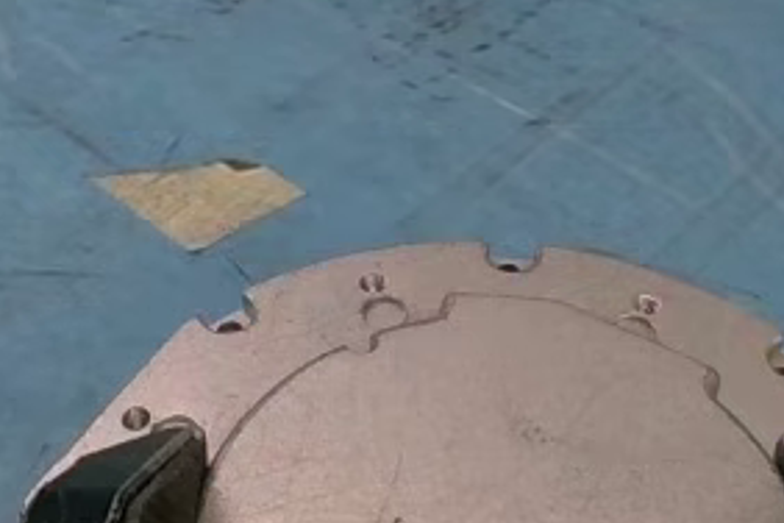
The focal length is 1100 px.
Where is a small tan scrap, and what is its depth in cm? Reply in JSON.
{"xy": [198, 198], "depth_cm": 19.1}
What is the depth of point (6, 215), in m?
0.19
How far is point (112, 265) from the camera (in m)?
0.18
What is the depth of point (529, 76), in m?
0.21
